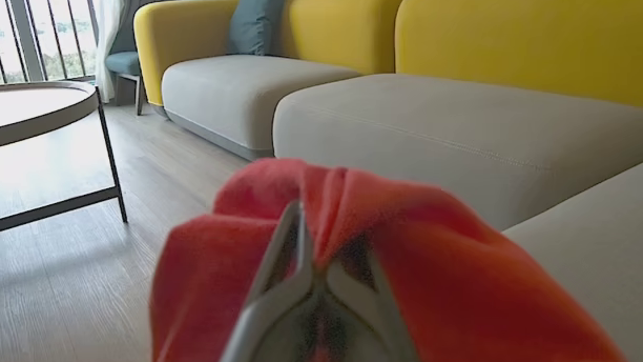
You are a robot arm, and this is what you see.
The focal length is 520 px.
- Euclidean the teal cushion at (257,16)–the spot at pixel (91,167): 1.080 meters.
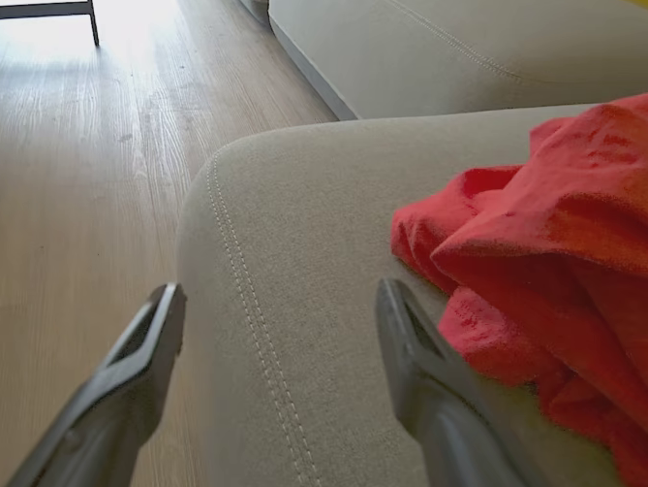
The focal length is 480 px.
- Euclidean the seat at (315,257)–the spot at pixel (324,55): 0.889 meters.
